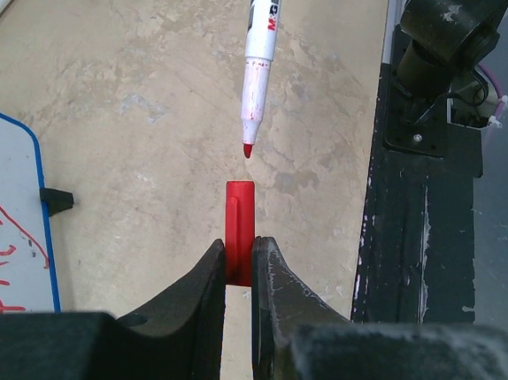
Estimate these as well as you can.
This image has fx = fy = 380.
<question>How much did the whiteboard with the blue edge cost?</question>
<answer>The photo can't show what the whiteboard cost, so I can't tell.</answer>
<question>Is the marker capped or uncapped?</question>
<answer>The marker is uncapped, with its tip exposed.</answer>
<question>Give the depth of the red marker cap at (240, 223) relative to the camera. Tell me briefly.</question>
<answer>Around 0.137 meters.</answer>
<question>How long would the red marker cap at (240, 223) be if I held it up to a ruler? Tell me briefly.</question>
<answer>I make the red marker cap at (240, 223) about 0.037 meters.</answer>
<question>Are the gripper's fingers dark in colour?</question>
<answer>Yes, they are black.</answer>
